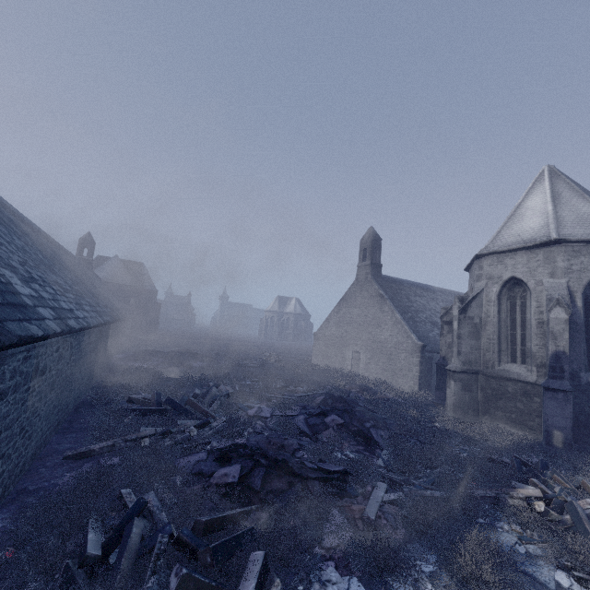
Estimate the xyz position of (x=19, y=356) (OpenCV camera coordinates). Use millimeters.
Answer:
(-4409, 982, 4727)

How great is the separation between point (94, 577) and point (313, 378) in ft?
60.1

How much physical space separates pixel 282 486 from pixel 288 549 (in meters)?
1.51

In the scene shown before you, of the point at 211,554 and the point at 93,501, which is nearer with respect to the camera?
the point at 211,554

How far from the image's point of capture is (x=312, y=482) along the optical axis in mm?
5770

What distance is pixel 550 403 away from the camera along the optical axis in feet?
31.6

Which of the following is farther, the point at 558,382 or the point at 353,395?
the point at 353,395

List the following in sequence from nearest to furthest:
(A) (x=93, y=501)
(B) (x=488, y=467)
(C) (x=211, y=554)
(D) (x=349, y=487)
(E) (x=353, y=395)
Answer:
1. (C) (x=211, y=554)
2. (A) (x=93, y=501)
3. (D) (x=349, y=487)
4. (B) (x=488, y=467)
5. (E) (x=353, y=395)

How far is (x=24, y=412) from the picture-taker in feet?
17.5

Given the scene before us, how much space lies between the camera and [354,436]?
9352 mm

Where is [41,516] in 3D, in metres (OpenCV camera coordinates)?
(-3.69, 3.22, 4.28)

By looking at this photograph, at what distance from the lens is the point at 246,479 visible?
5520mm

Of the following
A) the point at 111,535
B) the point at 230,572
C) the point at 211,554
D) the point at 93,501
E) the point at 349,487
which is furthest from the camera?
the point at 349,487

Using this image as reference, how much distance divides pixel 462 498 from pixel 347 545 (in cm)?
317

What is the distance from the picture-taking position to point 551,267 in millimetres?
11102

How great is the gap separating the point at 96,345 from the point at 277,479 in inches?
421

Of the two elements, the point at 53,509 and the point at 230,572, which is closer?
the point at 230,572

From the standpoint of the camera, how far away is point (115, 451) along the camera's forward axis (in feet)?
21.7

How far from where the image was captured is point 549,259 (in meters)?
11.2

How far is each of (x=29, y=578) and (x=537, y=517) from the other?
7.95 meters

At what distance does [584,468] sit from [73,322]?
14.5 meters

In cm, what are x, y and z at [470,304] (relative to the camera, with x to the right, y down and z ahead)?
(773, 43, 1299)

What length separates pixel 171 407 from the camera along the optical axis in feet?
31.0
